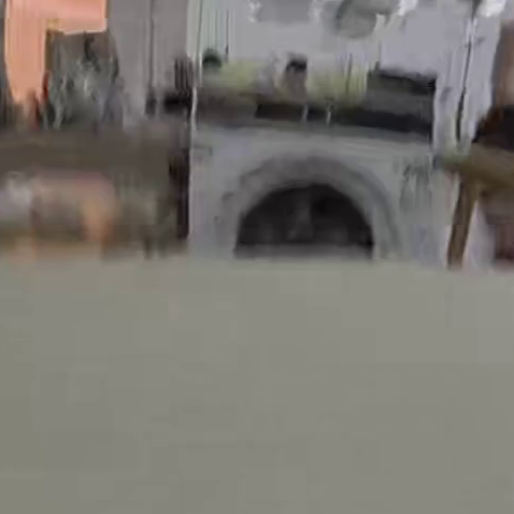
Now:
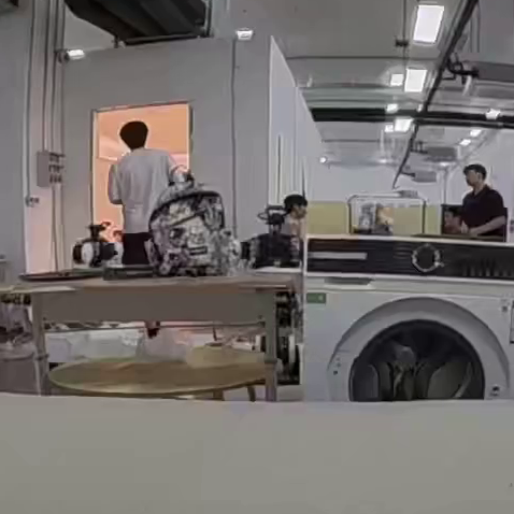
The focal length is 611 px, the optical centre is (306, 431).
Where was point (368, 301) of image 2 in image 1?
[256, 157]
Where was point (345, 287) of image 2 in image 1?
[233, 141]
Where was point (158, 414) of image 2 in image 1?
[26, 269]
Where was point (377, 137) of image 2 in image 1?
out of view
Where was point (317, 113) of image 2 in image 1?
out of view
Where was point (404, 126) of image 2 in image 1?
out of view
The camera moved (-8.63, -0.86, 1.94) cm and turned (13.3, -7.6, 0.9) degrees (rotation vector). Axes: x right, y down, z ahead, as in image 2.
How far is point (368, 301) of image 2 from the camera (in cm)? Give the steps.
Same point in image 1: (256, 157)
Lens distortion: too large to triangulate
Depth by eye ≈ 144.7 cm
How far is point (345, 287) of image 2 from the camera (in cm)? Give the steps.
Same point in image 1: (233, 141)
Lens distortion: too large to triangulate
Depth by eye ≈ 144.0 cm
